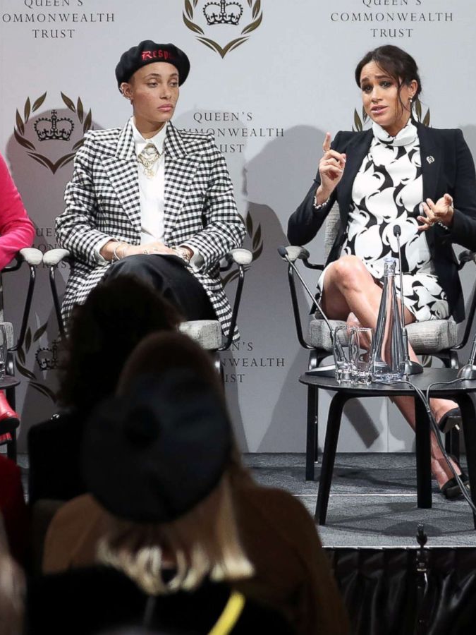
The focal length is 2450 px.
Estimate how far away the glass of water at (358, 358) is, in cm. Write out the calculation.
Edge pixels: (359, 327), (362, 384)
True span ≈ 16.5 cm
Span in the image = √((362 − 359)² + (384 − 327)²) = 57 px
Distance from the camera = focal length × true span ÷ span in the image = 2450 × 16.5 ÷ 57 = 709.2 cm
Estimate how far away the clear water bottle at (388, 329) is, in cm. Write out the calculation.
Edge pixels: (389, 258), (388, 384)
True span ≈ 36.2 cm
Span in the image = √((389 − 388)² + (384 − 258)²) = 126 px
Distance from the camera = focal length × true span ÷ span in the image = 2450 × 36.2 ÷ 126 = 703.9 cm
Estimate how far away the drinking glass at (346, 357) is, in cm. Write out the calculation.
Edge pixels: (342, 324), (348, 383)
True span ≈ 17.0 cm
Span in the image = √((348 − 342)² + (383 − 324)²) = 59 px
Distance from the camera = focal length × true span ÷ span in the image = 2450 × 17.0 ÷ 59 = 705.9 cm
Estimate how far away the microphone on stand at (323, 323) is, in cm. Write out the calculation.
Edge pixels: (296, 246), (323, 372)
True span ≈ 39.3 cm
Span in the image = √((323 − 296)² + (372 − 246)²) = 129 px
Distance from the camera = focal length × true span ÷ span in the image = 2450 × 39.3 ÷ 129 = 746.4 cm
